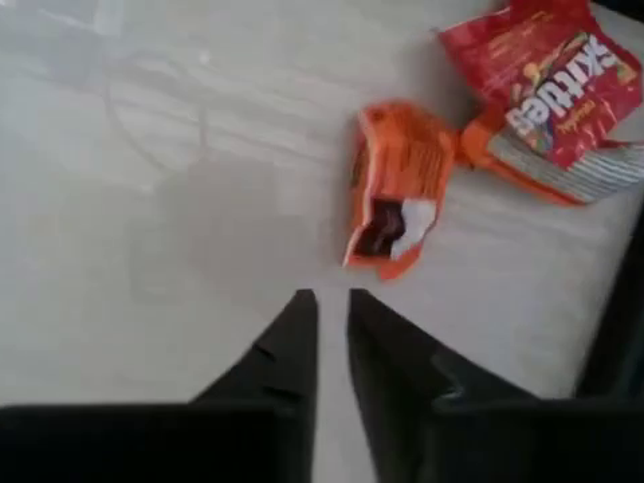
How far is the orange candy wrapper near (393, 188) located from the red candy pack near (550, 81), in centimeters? 7.4 cm
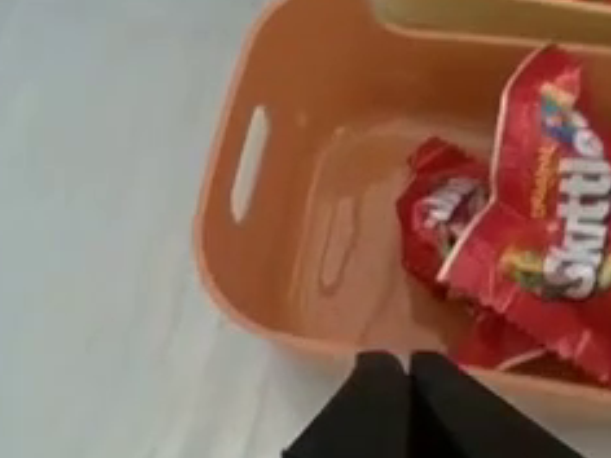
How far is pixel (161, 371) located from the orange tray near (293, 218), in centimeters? 6.0 cm
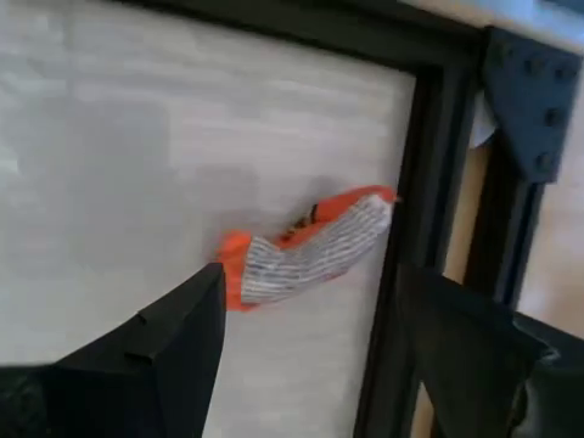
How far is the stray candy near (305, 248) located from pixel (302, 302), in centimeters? 3.6 cm
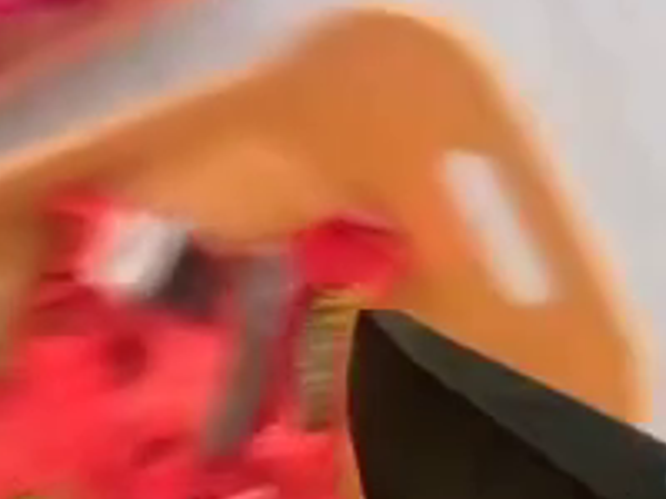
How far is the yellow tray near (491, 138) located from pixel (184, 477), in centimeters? 8.9 cm
